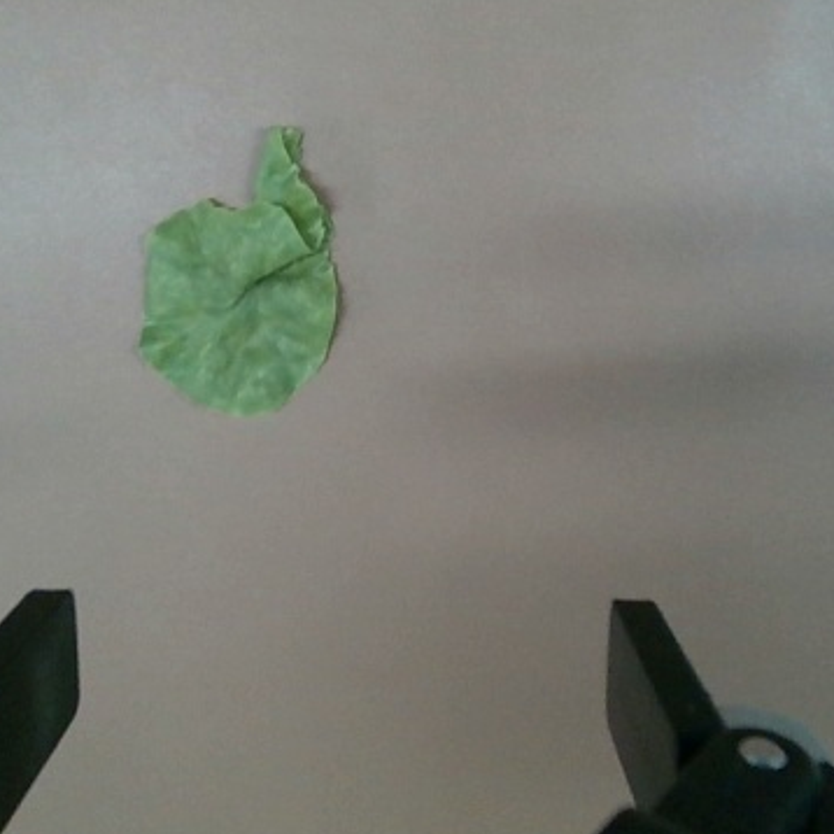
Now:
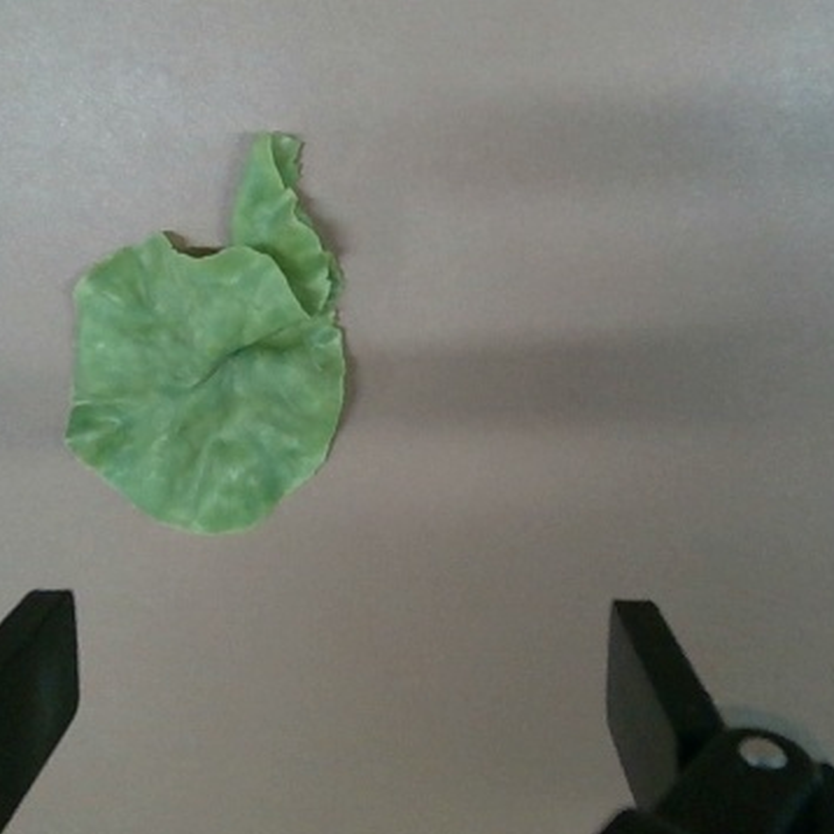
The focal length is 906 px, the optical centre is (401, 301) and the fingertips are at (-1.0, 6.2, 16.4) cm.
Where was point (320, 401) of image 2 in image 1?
[319, 314]
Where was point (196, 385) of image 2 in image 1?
[231, 306]
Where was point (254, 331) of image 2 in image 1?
[272, 263]
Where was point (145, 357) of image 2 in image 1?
[195, 286]
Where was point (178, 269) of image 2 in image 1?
[218, 221]
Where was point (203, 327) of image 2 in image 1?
[236, 260]
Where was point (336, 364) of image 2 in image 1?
[330, 287]
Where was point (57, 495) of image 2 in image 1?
[131, 393]
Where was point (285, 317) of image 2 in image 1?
[293, 252]
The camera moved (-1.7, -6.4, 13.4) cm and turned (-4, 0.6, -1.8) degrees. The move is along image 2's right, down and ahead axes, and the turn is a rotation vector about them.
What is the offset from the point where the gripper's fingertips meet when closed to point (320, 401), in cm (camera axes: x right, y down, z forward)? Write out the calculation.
In image 1: (319, 314)
Lens distortion: small
Without the rotation = (319, 314) rotated by (4, -0.6, 1.8) degrees = (310, 248)
Parallax in y = 248 - 401 = -153 px
Pixels from centre = 248 - 301 = -53 px
Depth = (focal length * move down - pixels from centre * move ahead) / parallax = (906 * (-6.4) - (-53) * 13.4) / (-153) = (-5798.4 - (-710.2)) / (-153) = -5088.2 / (-153) = 33.3 cm
Right of the camera = (x - centre x) * depth / focal length = (320 - 401) * 33.3 / 906 = -3.0 cm
Down from the camera = (y - centre y) * depth / focal length = (401 - 301) * 33.3 / 906 = 3.7 cm
From the fingertips = (right, down, depth) - fingertips = (-3.0, 3.7, 33.3) - (-1.0, 6.2, 16.4) = (-2.0, -2.5, 16.9) cm
Between the fingers? no
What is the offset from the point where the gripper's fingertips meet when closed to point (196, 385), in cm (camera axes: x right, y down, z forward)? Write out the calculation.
In image 1: (231, 306)
Lens distortion: small
Without the rotation = (231, 306) rotated by (4, -0.6, 1.8) degrees = (222, 237)
Parallax in y = 237 - 385 = -148 px
Pixels from centre = 237 - 301 = -64 px
Depth = (focal length * move down - pixels from centre * move ahead) / parallax = (906 * (-6.4) - (-64) * 13.4) / (-148) = (-5798.4 - (-857.6)) / (-148) = -4940.8 / (-148) = 33.4 cm
Right of the camera = (x - centre x) * depth / focal length = (196 - 401) * 33.4 / 906 = -7.6 cm
Down from the camera = (y - centre y) * depth / focal length = (385 - 301) * 33.4 / 906 = 3.1 cm
From the fingertips = (right, down, depth) - fingertips = (-7.6, 3.1, 33.4) - (-1.0, 6.2, 16.4) = (-6.6, -3.1, 17.0) cm
Between the fingers? no
